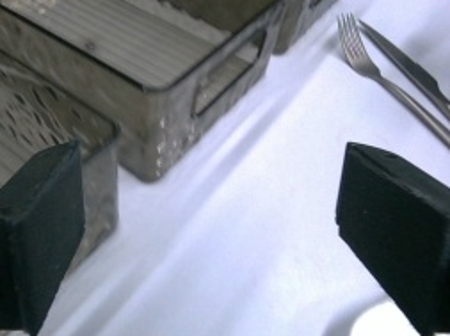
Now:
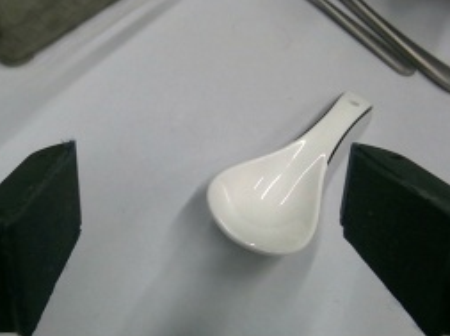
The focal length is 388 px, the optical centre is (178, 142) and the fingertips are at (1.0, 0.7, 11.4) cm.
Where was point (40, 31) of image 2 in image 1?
[173, 151]
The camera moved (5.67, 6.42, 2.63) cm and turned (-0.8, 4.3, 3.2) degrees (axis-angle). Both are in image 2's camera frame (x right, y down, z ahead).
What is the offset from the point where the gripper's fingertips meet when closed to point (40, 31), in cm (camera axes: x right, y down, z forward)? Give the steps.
Match in image 1: (173, 151)
Lens distortion: small
Corrected for the turn = (173, 151) rotated by (0.8, -4.3, -3.2) degrees = (144, 147)
Disparity in y = 147 - 31 = 116 px
Pixels from centre = 147 - 142 = 5 px
Depth = (focal length * move down - pixels from centre * move ahead) / disparity = (388 * 6.42 - 5 * 2.63) / 116 = (2490.96 - 13.15) / 116 = 2477.81 / 116 = 21.4 cm
Right of the camera = (x - centre x) * depth / focal length = (40 - 178) * 21.4 / 388 = -7.6 cm
Down from the camera = (y - centre y) * depth / focal length = (31 - 142) * 21.4 / 388 = -6.1 cm
From the fingertips = (right, down, depth) - fingertips = (-7.6, -6.1, 21.4) - (1.0, 0.7, 11.4) = (-8.6, -6.8, 10.0) cm
Would closing now pinch that exact spot? no
